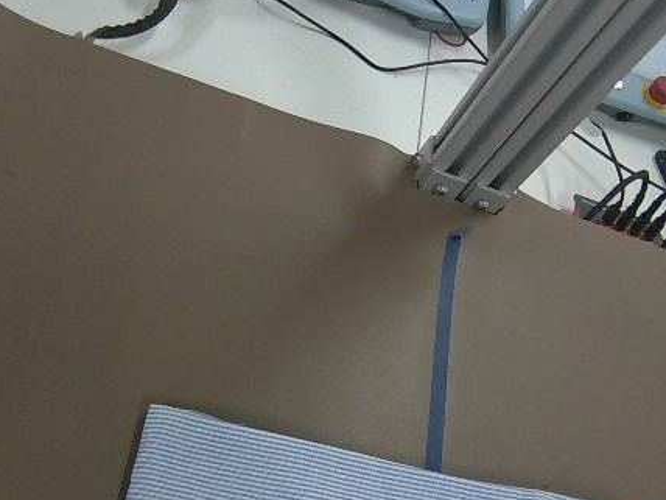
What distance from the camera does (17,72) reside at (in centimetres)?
45.5

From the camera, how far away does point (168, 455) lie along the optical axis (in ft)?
1.189

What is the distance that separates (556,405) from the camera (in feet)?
1.515

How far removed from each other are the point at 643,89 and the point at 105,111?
0.584 metres

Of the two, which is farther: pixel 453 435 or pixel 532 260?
pixel 532 260

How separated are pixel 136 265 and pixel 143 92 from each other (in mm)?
130

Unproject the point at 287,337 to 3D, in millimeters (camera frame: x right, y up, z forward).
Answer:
(-27, -51, 422)

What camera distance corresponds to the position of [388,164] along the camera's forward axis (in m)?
0.516

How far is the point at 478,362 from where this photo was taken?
45.8 centimetres

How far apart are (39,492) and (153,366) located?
0.084 metres

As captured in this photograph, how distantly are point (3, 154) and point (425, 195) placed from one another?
273 mm

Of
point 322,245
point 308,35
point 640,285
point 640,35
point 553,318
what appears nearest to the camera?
point 640,35

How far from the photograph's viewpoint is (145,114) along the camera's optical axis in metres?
0.471

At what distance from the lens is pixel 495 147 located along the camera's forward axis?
0.469 meters

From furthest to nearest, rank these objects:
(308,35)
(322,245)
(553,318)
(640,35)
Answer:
(308,35)
(553,318)
(322,245)
(640,35)

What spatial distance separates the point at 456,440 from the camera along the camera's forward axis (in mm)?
425

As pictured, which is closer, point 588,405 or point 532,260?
point 588,405

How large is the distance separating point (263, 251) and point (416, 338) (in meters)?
0.110

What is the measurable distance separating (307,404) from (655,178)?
0.538 metres

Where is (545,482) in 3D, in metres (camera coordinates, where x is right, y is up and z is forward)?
(0.128, -0.140, 0.431)

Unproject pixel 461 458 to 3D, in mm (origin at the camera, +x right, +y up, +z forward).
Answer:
(75, -122, 420)

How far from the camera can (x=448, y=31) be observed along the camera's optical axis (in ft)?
2.547
